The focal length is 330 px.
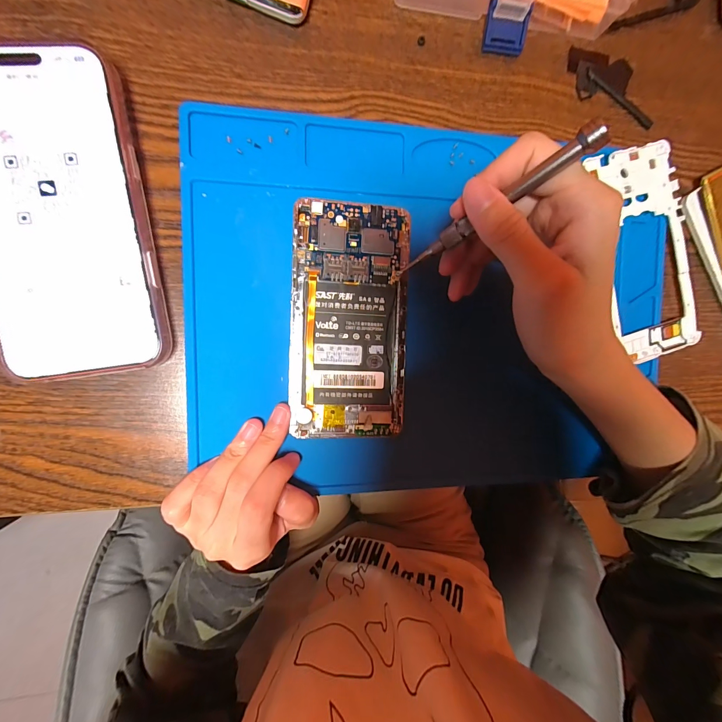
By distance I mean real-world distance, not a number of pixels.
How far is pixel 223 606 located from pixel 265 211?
0.967ft

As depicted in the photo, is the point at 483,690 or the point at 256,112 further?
the point at 483,690

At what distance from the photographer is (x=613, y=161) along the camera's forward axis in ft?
0.721

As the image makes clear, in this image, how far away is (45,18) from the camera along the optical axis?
0.172 m

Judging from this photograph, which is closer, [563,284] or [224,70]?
[563,284]

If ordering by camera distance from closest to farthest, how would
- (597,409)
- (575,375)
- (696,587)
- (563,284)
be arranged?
(563,284), (575,375), (597,409), (696,587)

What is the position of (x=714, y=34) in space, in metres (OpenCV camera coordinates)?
(0.253, -0.234, 0.234)

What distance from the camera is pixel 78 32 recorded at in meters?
0.174

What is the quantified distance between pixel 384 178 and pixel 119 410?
20.9 cm

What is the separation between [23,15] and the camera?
170 mm

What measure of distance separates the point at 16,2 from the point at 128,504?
0.901 ft

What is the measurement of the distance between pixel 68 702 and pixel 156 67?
1.875 feet

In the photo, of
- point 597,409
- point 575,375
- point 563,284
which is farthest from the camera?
point 597,409

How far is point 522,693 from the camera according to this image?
0.253 meters

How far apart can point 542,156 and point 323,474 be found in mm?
203

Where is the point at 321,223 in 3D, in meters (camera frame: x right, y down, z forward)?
(-0.023, -0.080, 0.190)

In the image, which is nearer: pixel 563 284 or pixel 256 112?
pixel 563 284

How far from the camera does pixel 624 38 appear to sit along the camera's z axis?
0.734 feet

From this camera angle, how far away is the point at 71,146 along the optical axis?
165 mm

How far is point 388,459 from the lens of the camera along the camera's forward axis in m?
0.221

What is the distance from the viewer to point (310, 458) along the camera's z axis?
0.207 meters

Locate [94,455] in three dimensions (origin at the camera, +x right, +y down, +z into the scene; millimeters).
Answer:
(-154, 55, 188)

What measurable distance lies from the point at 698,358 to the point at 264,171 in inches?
13.16
